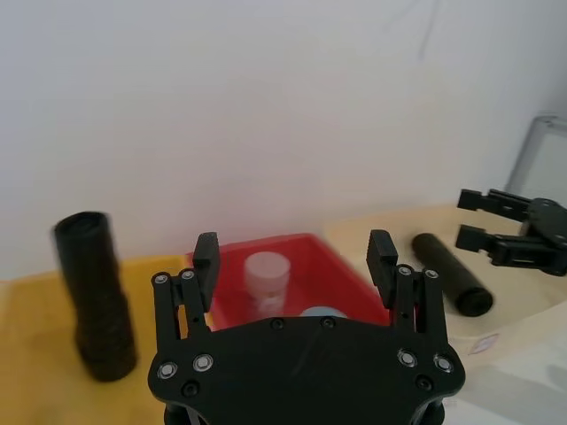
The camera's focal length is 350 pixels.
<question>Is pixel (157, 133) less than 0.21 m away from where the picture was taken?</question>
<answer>No</answer>
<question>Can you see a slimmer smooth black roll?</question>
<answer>Yes</answer>
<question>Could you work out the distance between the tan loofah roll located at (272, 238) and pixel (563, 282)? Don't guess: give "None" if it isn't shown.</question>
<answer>None</answer>
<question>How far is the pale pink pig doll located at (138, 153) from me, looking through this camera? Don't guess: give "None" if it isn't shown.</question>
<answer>None</answer>
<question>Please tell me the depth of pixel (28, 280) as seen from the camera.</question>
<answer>Its depth is about 0.370 m.</answer>
